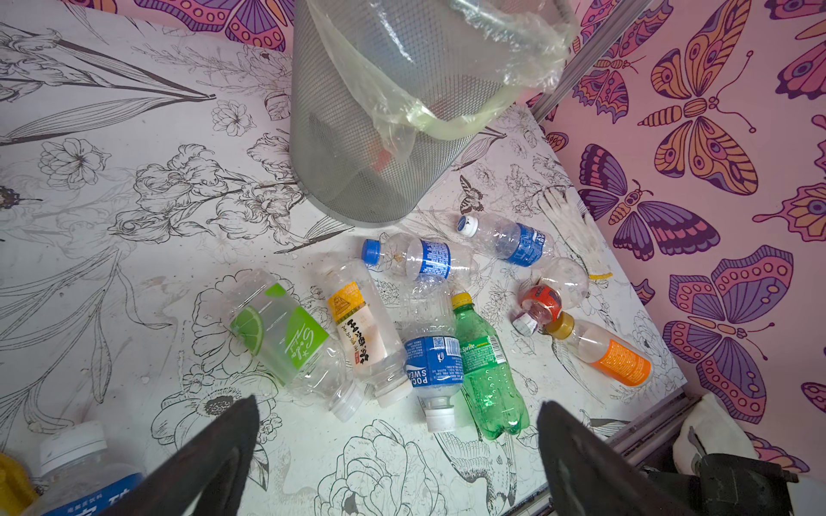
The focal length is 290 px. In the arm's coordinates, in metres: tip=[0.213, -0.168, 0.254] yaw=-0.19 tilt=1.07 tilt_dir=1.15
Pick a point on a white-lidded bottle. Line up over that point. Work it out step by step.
White-lidded bottle: pixel (362, 319)
Where the gripper would land: (300, 435)
Error right in the picture ≈ 0.040 m
Error up in the picture ≈ 0.099 m
Picture right, in the arm's axes = (cos(yaw), sin(yaw)) = (cos(-0.19), sin(-0.19)) = (0.982, -0.189)
Picture up, in the arm's axes = (-sin(yaw), cos(yaw)) = (0.189, 0.982)
Move = error right · picture right + error up · picture up = 0.040 · (0.982, -0.189) + 0.099 · (0.189, 0.982) = (0.058, 0.090) m
Goal = tip + move = (0.213, -0.168) + (0.058, 0.090) = (0.271, -0.078) m
Length of the move = √(0.058² + 0.090²) = 0.107 m
Lined up before moving (within 0.02 m)? 0.107 ≥ 0.02, so no
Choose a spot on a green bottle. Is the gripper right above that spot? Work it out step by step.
Green bottle: pixel (491, 394)
Where the gripper would land: (300, 435)
Error right in the picture ≈ 0.197 m
Error up in the picture ≈ 0.038 m
Picture right, in the arm's axes = (cos(yaw), sin(yaw)) = (cos(-0.19), sin(-0.19)) = (0.982, -0.189)
Picture up, in the arm's axes = (-sin(yaw), cos(yaw)) = (0.189, 0.982)
Move = error right · picture right + error up · picture up = 0.197 · (0.982, -0.189) + 0.038 · (0.189, 0.982) = (0.201, 0.000) m
Goal = tip + move = (0.213, -0.168) + (0.201, 0.000) = (0.414, -0.168) m
Length of the move = √(0.201² + 0.000²) = 0.201 m
Lined up (within 0.02 m)? 0.201 ≥ 0.02, so no
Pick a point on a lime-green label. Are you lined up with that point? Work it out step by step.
Lime-green label: pixel (483, 355)
Where the gripper would land: (300, 435)
Error right in the picture ≈ 0.190 m
Error up in the picture ≈ 0.077 m
Picture right, in the arm's axes = (cos(yaw), sin(yaw)) = (cos(-0.19), sin(-0.19)) = (0.982, -0.189)
Picture up, in the arm's axes = (-sin(yaw), cos(yaw)) = (0.189, 0.982)
Move = error right · picture right + error up · picture up = 0.190 · (0.982, -0.189) + 0.077 · (0.189, 0.982) = (0.201, 0.040) m
Goal = tip + move = (0.213, -0.168) + (0.201, 0.040) = (0.414, -0.128) m
Length of the move = √(0.201² + 0.040²) = 0.205 m
Lined up (within 0.02 m)? 0.205 ≥ 0.02, so no
